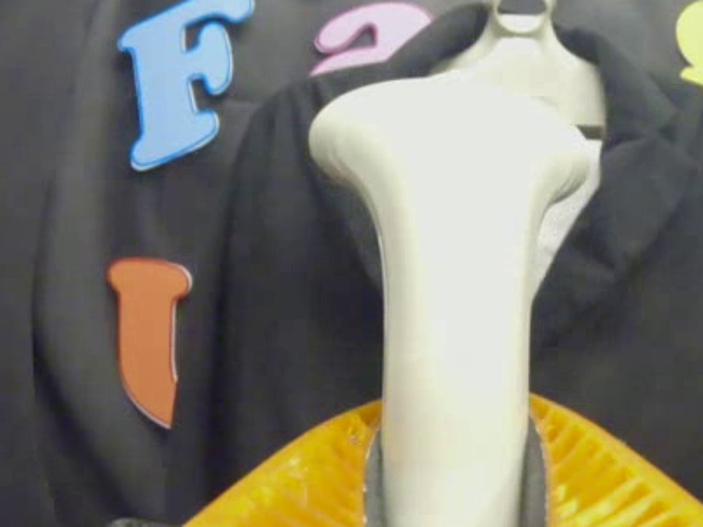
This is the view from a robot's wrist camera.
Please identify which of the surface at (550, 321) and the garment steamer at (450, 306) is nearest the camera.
garment steamer at (450, 306)

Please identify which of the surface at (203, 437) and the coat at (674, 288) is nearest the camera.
coat at (674, 288)

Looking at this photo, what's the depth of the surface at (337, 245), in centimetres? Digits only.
34.6

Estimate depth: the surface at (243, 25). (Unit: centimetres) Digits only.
84.3

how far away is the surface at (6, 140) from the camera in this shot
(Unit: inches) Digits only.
27.5

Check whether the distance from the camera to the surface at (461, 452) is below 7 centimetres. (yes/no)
no

